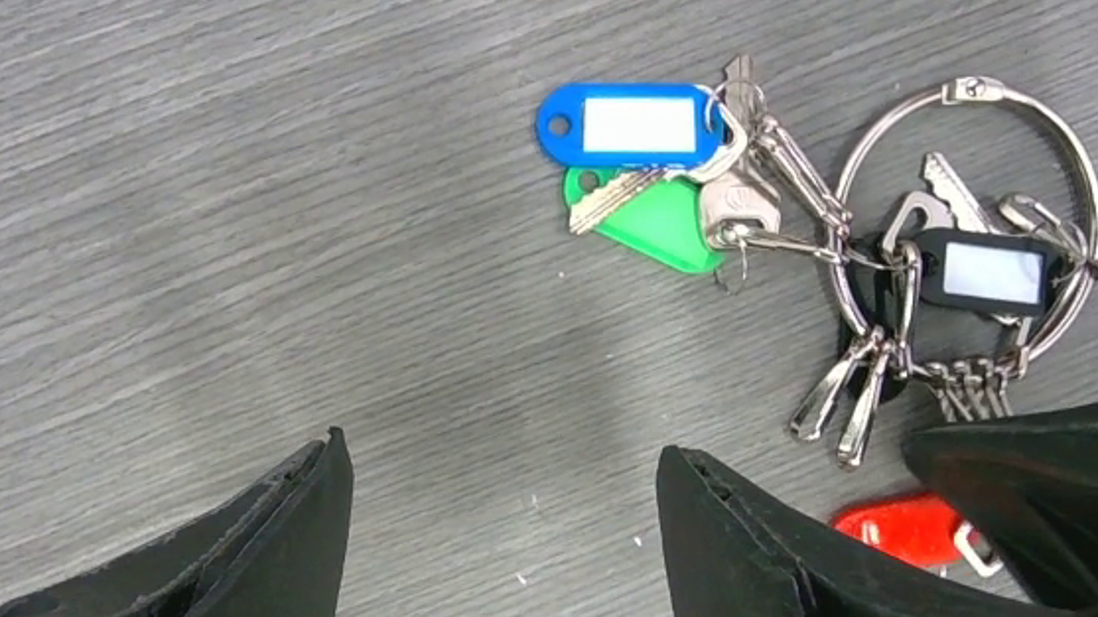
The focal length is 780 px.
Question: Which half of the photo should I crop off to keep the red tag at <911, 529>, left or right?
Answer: left

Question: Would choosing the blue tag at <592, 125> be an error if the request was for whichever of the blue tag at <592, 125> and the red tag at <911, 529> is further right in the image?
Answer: yes

